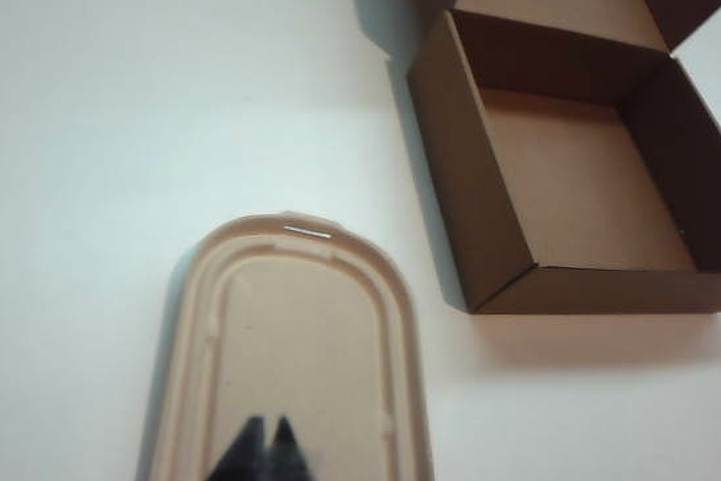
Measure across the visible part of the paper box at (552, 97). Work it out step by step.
Real size ≈ 21.8 cm
Endpoints: (412, 97), (701, 97)
Apparent size = 701 - 412 = 289 px
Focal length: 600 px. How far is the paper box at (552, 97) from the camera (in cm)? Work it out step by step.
Distance = focal length × real size / apparent size = 600 × 21.8 / 289 = 45.3 cm
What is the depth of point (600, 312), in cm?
37.1
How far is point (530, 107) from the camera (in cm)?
46.3
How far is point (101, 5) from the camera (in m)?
0.373
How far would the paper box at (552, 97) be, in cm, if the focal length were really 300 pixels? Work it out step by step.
Distance = focal length × real size / apparent size = 300 × 21.8 / 289 = 22.6 cm
